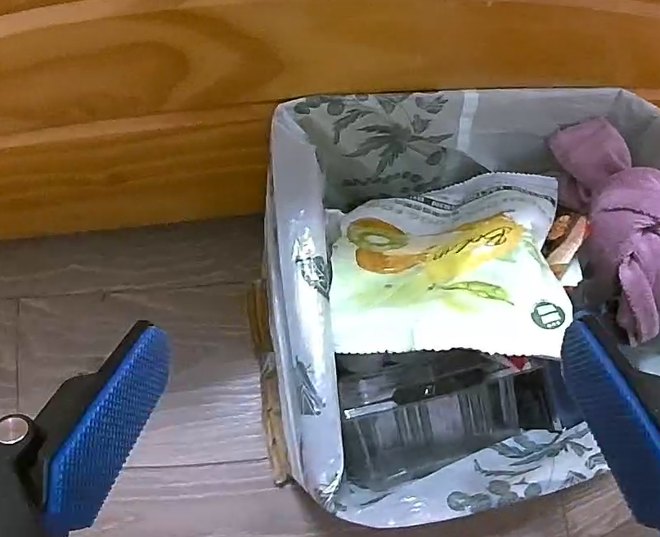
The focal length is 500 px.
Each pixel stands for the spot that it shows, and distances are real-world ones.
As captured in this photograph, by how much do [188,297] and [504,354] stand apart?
0.273 meters

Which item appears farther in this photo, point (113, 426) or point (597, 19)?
point (597, 19)

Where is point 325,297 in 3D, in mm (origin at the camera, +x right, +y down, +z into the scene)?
(-2, 12, 210)

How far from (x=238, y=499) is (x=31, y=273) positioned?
24.9 cm

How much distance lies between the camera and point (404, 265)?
0.798ft

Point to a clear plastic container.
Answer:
(418, 421)

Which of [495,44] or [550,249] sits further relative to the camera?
[550,249]

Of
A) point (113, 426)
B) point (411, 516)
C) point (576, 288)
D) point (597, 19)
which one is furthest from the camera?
point (576, 288)

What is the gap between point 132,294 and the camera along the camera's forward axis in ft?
1.265

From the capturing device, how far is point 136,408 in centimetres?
10.1

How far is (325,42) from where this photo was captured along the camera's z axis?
208mm

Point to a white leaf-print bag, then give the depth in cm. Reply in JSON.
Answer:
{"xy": [298, 372], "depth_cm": 19.8}

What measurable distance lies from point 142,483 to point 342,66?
12.44 inches

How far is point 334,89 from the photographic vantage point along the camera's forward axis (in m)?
0.240

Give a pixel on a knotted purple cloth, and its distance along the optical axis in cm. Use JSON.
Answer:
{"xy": [648, 241], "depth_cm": 23.2}

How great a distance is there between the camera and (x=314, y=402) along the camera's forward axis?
0.628 feet

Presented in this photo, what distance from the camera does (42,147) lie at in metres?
0.237

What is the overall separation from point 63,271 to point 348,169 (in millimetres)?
264

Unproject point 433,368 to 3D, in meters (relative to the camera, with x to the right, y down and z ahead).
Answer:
(0.048, 0.049, 0.234)

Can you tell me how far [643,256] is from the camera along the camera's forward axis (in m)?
0.231
